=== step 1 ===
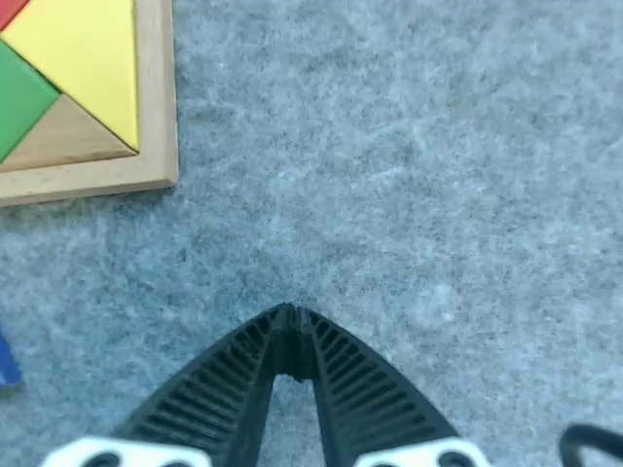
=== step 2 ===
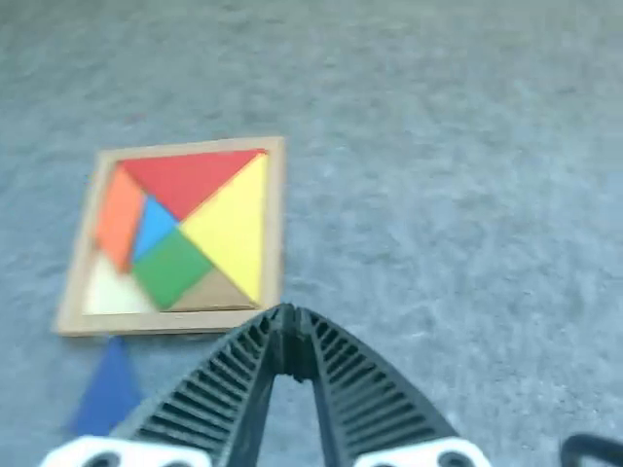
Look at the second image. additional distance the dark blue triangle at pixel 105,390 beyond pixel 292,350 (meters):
0.100
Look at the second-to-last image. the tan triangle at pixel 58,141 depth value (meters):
0.145
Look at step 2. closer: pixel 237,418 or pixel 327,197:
pixel 237,418
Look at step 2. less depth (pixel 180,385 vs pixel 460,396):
pixel 180,385
